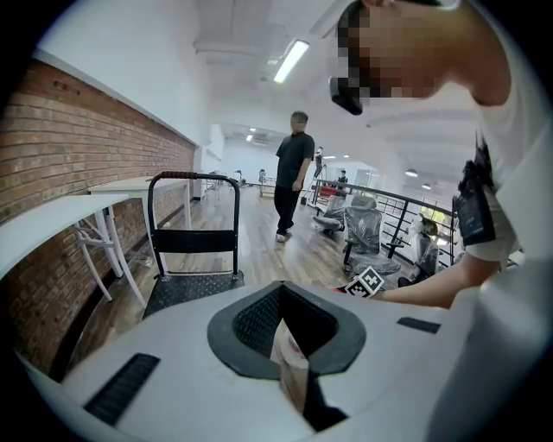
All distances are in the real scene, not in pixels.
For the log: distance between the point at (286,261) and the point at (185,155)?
Approximately 109.5 inches.
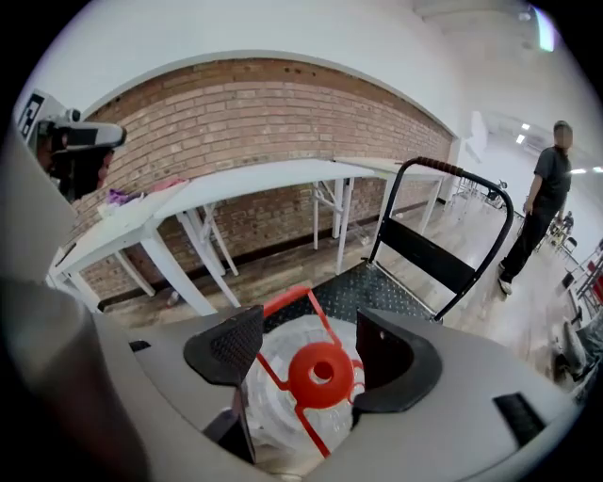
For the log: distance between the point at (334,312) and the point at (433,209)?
Approximately 107.2 inches.
